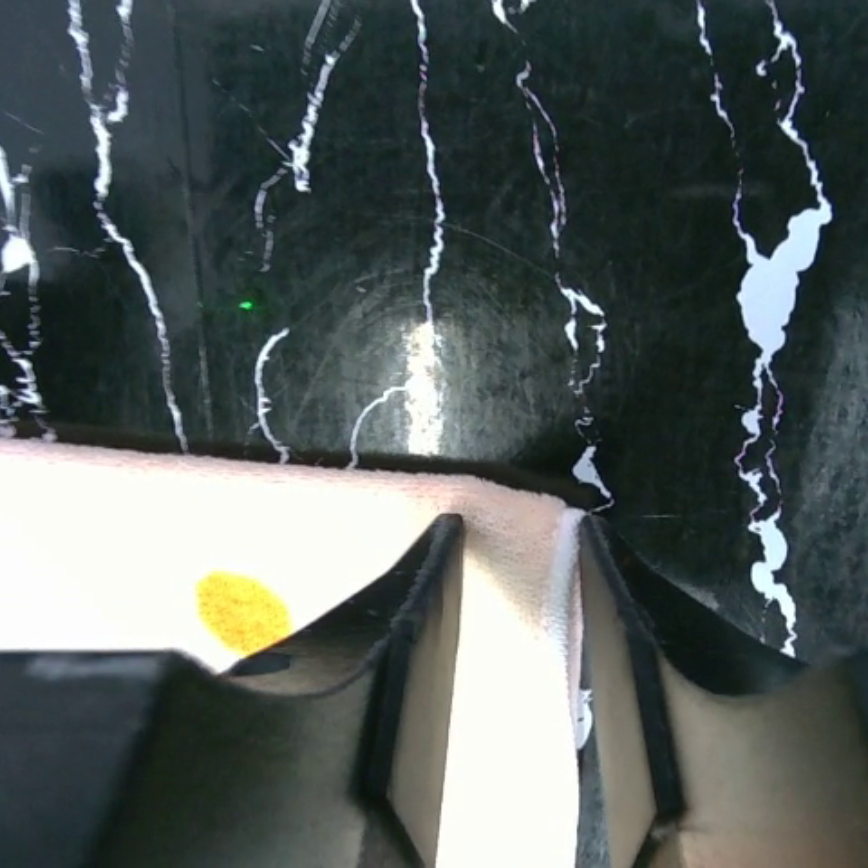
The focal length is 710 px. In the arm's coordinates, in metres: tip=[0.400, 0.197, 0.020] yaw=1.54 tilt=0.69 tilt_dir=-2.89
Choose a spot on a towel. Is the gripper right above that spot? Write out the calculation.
Towel: at (80, 547)
Where the gripper would land: (520, 533)
Error right in the image ≈ -0.111 m
Error up in the image ≈ -0.010 m
Image right, in the arm's axes = (cos(yaw), sin(yaw)) = (cos(1.54), sin(1.54)) = (0.031, 1.000)
Image up, in the arm's axes = (-sin(yaw), cos(yaw)) = (-1.000, 0.031)
Move = error right × image right + error up × image up = -0.111 × (0.031, 1.000) + (-0.010) × (-1.000, 0.031) = (0.007, -0.111) m
New position = tip + move = (0.400, 0.197) + (0.007, -0.111) = (0.407, 0.086) m
Distance to move = √(0.007² + (-0.111)²) = 0.111 m
Lined up (within 0.02 m)? 0.111 ≥ 0.02, so no
